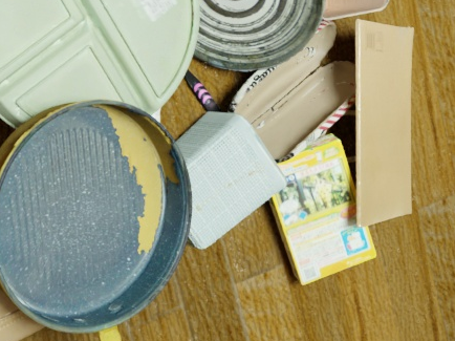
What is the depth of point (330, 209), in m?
0.99
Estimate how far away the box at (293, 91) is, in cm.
98.8
